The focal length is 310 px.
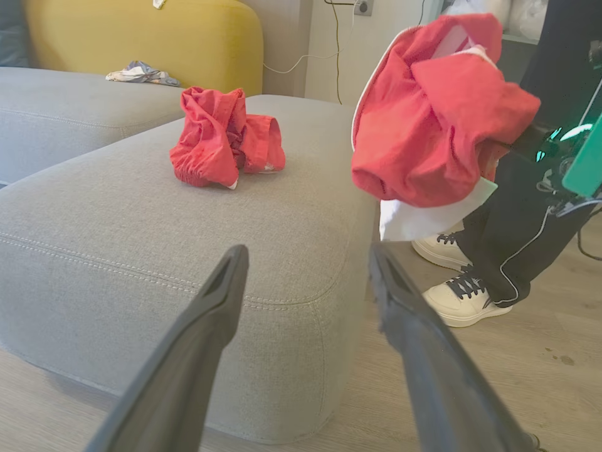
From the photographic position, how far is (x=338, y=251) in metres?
0.394

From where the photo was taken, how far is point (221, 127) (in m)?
0.421

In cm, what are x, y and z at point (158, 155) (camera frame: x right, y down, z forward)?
(-23.7, -11.8, 52.0)

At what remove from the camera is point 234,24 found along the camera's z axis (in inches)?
42.50

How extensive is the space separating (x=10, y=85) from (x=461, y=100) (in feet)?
4.160

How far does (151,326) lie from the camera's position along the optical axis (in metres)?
0.344

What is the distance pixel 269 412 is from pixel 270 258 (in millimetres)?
180

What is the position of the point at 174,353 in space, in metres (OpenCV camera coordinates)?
(-0.029, 0.029, 0.071)

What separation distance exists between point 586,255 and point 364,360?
1025 mm

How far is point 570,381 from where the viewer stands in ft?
2.090

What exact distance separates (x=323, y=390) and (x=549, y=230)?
0.549m

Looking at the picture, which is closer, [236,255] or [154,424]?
[154,424]

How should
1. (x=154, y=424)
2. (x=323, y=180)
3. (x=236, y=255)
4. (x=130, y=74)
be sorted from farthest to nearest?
(x=130, y=74) → (x=323, y=180) → (x=236, y=255) → (x=154, y=424)

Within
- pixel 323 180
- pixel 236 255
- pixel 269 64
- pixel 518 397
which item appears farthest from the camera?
pixel 269 64

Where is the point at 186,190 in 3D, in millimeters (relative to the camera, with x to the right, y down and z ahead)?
(-159, -49, 433)

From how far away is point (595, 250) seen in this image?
42.58 inches

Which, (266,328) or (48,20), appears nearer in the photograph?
(266,328)

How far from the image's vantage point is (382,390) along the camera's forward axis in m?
0.602

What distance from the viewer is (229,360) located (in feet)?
1.096

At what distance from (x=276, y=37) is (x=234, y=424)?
1.354 m

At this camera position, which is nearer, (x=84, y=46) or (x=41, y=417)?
(x=41, y=417)

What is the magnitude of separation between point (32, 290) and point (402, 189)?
0.435 m

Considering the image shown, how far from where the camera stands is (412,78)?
223 mm
